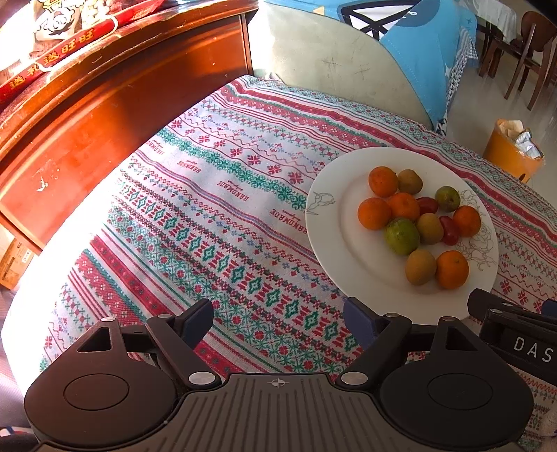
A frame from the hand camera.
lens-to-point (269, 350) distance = 7.2 inches
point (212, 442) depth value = 1.5 inches
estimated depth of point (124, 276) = 8.4 inches
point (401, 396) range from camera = 2.0 inches
